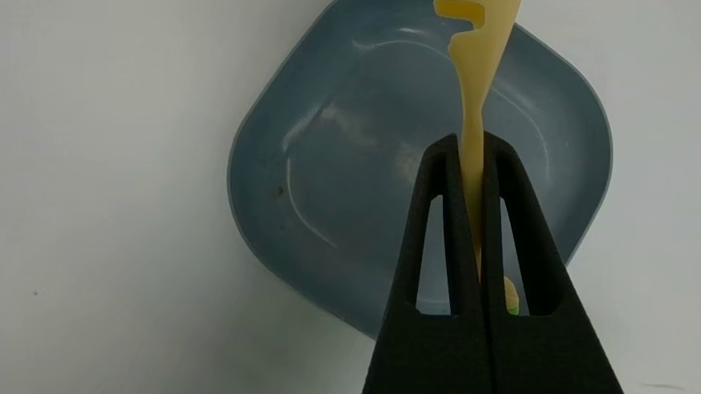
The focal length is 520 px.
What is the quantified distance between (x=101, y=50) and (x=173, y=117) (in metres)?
0.040

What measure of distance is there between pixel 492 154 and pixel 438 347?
0.188 feet

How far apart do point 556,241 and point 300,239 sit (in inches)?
4.17

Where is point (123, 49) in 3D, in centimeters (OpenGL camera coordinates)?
(-9.2, 6.1, -22.3)

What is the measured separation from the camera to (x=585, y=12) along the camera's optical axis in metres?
0.230

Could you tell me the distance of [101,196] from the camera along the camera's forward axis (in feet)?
0.717

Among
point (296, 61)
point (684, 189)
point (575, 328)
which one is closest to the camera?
point (575, 328)

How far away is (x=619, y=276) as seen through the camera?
222 millimetres

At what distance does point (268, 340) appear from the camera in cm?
21.7

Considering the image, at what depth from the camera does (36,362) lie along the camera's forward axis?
0.702ft

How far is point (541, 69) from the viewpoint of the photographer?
20.9 cm

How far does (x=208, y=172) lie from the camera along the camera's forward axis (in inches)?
8.67

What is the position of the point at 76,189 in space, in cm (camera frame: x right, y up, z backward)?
(-10.6, 0.3, -21.8)

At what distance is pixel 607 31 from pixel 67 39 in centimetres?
23.6

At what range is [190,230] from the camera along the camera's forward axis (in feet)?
0.717

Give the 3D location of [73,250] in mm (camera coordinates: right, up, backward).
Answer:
(-106, -20, -217)

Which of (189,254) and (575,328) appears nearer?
(575,328)

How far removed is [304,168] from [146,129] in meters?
0.065

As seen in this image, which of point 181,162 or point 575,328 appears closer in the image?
point 575,328

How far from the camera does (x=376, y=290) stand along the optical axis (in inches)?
8.50

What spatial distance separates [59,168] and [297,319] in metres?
0.111

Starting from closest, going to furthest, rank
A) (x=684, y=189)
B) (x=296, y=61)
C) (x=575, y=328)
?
(x=575, y=328), (x=296, y=61), (x=684, y=189)

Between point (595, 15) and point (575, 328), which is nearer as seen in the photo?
point (575, 328)
